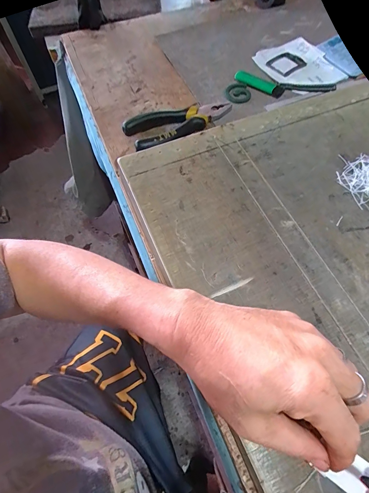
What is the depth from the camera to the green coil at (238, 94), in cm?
43.1
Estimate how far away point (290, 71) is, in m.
0.461
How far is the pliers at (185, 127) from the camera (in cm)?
38.7
